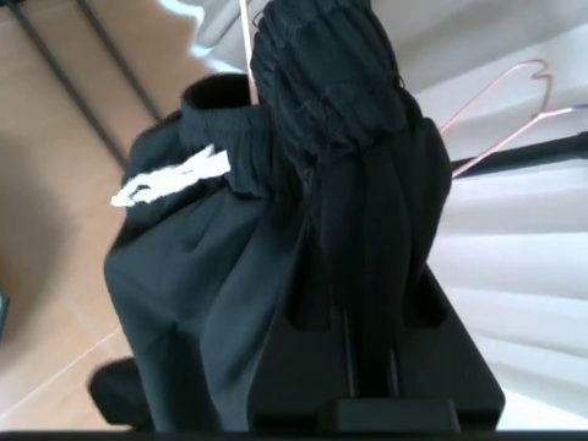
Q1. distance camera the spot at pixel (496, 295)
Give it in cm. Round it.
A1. 104cm from the camera.

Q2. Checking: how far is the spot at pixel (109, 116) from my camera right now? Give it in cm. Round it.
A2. Roughly 114cm from the viewpoint.

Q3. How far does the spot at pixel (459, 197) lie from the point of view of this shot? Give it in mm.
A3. It's about 944mm away.

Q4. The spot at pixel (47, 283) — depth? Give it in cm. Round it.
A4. Looks like 109cm.

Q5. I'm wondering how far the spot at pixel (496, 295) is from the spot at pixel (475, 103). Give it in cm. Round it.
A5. I get 56cm.

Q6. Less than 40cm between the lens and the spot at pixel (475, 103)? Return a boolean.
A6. false

